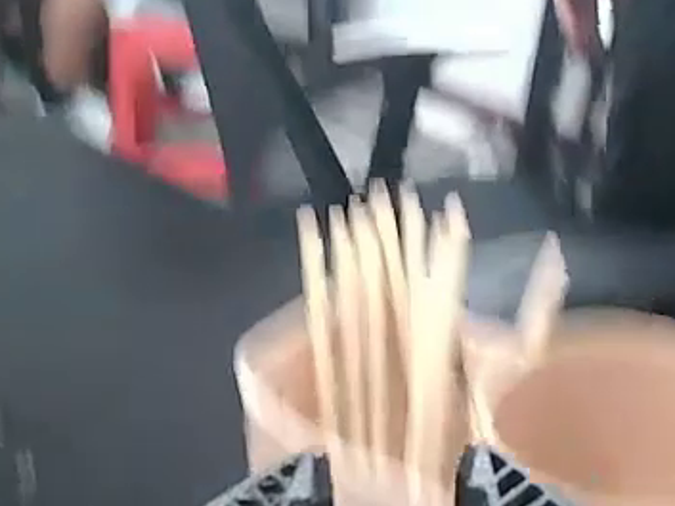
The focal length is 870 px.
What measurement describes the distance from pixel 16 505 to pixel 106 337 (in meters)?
0.115

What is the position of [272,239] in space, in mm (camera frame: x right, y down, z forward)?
(-42, -8, 563)

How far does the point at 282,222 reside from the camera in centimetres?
57.9

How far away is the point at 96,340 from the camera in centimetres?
48.1

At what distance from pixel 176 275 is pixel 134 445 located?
0.447 feet

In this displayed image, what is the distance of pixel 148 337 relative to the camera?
486 millimetres

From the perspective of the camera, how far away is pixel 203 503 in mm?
394

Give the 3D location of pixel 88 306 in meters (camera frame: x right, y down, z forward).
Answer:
(-0.141, 0.031, 0.506)

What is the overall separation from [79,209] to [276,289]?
0.154m

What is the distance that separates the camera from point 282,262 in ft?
1.785

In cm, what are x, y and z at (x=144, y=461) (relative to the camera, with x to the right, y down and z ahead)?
(-9.2, 9.9, 41.4)

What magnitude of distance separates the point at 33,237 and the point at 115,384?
0.149m

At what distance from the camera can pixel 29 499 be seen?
0.395 meters

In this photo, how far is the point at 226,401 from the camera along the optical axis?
0.448 meters

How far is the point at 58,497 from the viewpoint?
39.6cm

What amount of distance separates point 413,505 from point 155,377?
26.1 cm

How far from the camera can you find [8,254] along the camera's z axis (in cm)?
54.3
